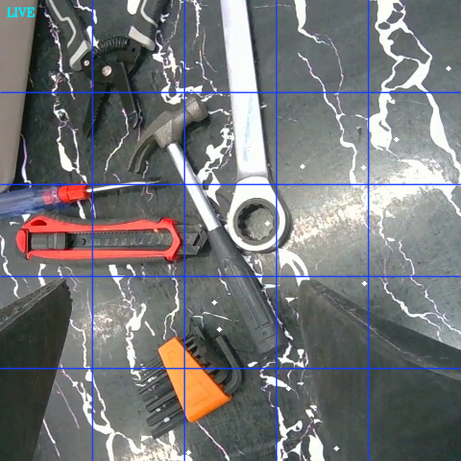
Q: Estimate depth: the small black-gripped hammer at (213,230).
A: 10.2 inches
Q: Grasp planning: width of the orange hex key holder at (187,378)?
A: 1.9 inches
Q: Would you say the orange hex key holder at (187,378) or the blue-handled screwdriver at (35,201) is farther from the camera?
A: the blue-handled screwdriver
